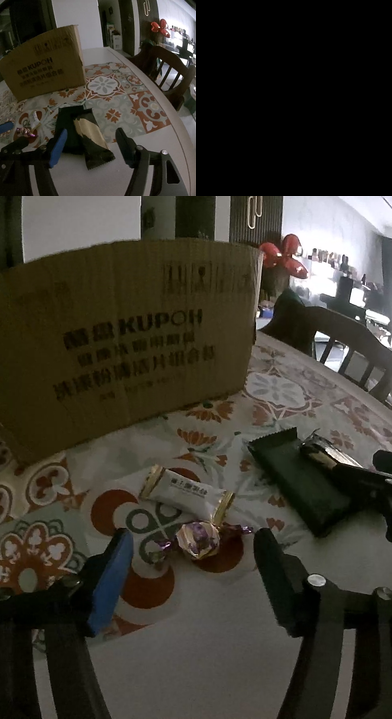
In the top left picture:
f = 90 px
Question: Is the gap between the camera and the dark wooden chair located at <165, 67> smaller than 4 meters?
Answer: Yes.

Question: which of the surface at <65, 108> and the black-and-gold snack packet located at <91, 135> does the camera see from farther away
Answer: the surface at <65, 108>

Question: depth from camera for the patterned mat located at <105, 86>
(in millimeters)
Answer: The depth is 226 millimeters.

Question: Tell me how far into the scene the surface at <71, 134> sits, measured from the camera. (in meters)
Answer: Close to 0.13 meters.

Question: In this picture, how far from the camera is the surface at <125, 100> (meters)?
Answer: Roughly 0.18 meters from the viewpoint.

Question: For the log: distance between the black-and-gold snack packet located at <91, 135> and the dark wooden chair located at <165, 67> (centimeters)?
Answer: Straight line: 263 centimeters.

